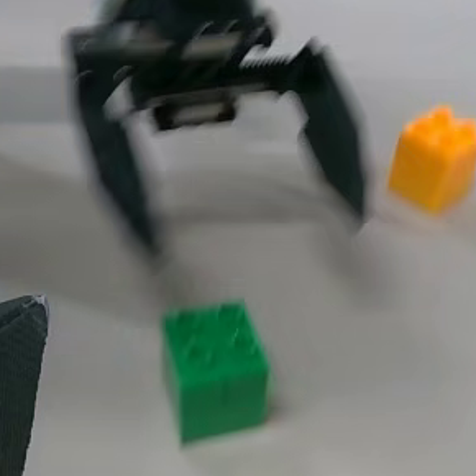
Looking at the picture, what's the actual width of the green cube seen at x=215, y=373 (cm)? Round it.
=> roughly 3 cm
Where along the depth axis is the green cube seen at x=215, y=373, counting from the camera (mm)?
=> The camera is 206 mm from the green cube seen at x=215, y=373.
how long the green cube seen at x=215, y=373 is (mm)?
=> Roughly 44 mm.
